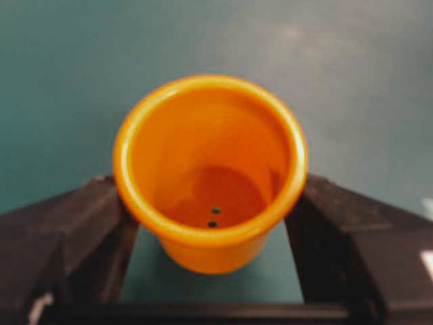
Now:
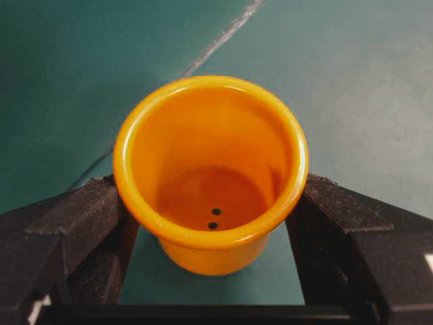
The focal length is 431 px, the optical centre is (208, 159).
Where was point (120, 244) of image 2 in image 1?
on the gripper
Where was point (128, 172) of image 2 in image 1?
moved
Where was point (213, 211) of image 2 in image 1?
moved
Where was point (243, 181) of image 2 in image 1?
moved
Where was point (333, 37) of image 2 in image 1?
[45, 14]
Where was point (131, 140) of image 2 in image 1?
moved
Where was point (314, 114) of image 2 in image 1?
[24, 81]
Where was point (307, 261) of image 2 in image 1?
on the gripper
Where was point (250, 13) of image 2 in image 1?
out of view
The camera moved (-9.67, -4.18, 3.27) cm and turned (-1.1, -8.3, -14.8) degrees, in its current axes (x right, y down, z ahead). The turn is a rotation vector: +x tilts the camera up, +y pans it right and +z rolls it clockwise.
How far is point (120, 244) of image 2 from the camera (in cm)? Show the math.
Same point in image 1: it moves with the camera, so can't triangulate
Depth by eye ≈ 12.8 cm
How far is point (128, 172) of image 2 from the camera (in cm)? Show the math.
Same point in image 1: it moved, so can't triangulate
Depth by eye ≈ 11.8 cm
